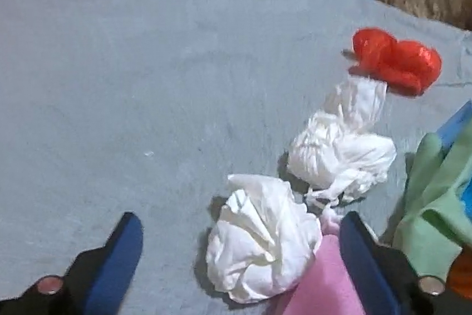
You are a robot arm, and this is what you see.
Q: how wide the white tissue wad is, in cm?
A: 4
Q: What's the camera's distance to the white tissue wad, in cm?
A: 13
